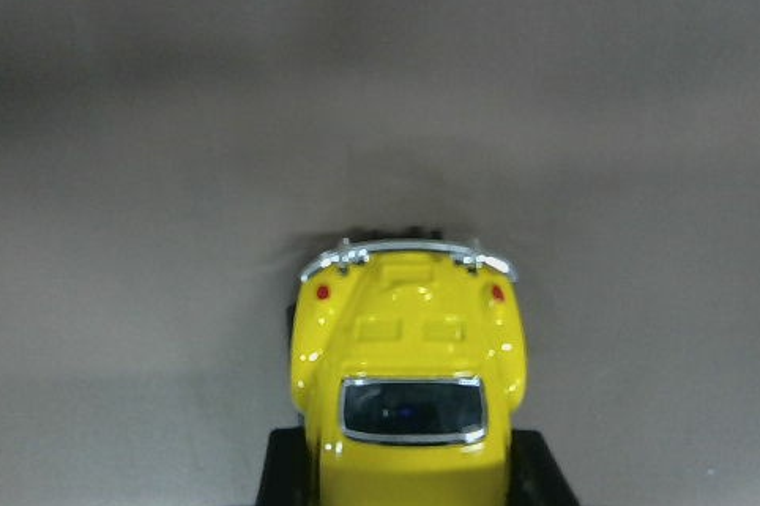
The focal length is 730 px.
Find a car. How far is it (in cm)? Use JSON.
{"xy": [407, 347], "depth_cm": 13.8}
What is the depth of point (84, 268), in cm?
15.4
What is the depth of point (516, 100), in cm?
13.8
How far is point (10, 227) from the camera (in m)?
0.150
